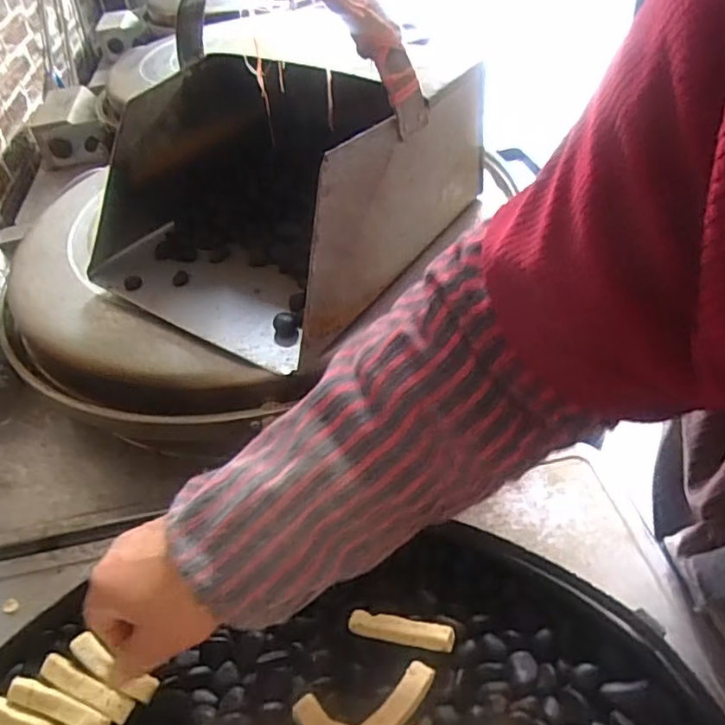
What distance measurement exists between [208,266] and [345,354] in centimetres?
31.0

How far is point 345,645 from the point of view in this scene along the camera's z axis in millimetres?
444

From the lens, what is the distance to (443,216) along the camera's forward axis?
649 mm

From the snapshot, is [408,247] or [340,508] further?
[408,247]

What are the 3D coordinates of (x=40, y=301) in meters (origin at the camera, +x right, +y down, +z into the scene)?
(-0.332, -0.064, 0.624)

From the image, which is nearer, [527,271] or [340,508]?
[527,271]

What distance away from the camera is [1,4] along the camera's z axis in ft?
4.08

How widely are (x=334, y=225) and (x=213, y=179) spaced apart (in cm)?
24.4

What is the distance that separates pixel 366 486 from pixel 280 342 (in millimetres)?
225

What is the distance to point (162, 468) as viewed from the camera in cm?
63.0

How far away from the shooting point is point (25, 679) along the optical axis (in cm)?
43.5

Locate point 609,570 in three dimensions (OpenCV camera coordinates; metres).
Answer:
(0.197, 0.165, 0.510)

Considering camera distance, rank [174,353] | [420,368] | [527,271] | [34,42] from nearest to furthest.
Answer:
[527,271], [420,368], [174,353], [34,42]

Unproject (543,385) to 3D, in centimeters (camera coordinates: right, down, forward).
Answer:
(9.2, 1.1, 31.5)

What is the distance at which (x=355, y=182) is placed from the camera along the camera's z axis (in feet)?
1.61

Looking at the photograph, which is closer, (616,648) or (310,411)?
(310,411)

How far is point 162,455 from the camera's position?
2.093 feet

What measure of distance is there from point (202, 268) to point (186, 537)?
34.1cm

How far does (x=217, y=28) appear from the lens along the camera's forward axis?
1.32 meters

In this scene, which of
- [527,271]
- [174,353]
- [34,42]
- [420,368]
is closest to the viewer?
[527,271]

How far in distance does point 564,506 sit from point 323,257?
29.9 cm

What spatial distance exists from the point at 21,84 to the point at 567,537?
1383 millimetres

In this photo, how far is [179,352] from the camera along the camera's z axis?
55.2 cm
